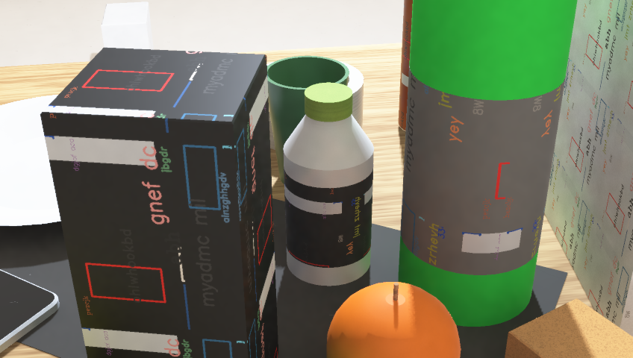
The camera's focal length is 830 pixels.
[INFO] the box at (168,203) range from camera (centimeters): 36.1
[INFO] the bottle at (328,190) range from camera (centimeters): 51.6
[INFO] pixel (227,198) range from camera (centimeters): 35.6
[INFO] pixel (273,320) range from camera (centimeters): 47.1
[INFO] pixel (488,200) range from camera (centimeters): 47.0
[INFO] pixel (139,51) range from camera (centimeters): 40.5
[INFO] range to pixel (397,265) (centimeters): 57.3
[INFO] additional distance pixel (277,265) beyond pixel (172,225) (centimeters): 20.7
